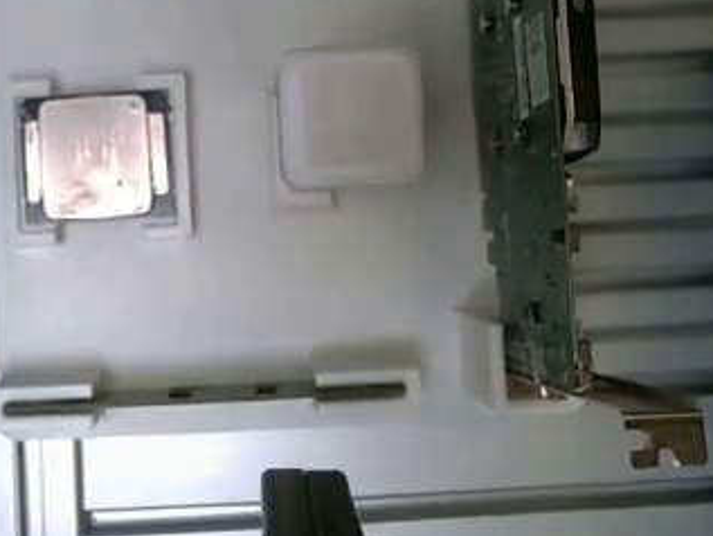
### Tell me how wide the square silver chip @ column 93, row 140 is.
1.5 in

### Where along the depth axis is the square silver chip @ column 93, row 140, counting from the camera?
12.1 in

